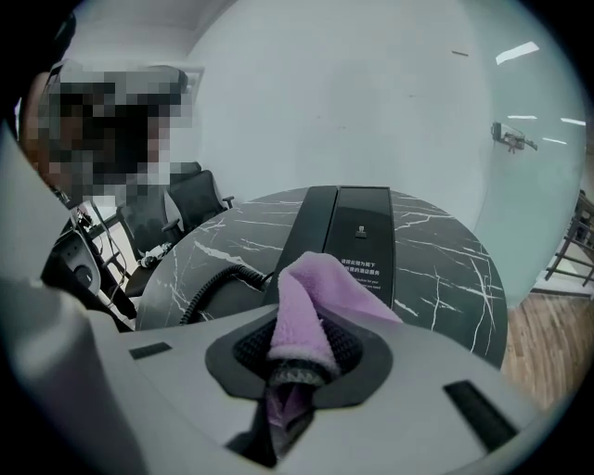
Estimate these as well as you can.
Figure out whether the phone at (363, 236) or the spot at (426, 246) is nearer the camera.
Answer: phone at (363, 236)
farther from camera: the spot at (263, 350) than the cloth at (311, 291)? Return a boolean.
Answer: False
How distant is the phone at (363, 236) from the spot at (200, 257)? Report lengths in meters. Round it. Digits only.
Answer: 0.33
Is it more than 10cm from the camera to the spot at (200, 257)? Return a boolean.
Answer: True
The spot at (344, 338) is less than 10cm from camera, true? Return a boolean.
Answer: True
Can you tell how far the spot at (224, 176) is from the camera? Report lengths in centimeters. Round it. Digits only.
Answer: 129
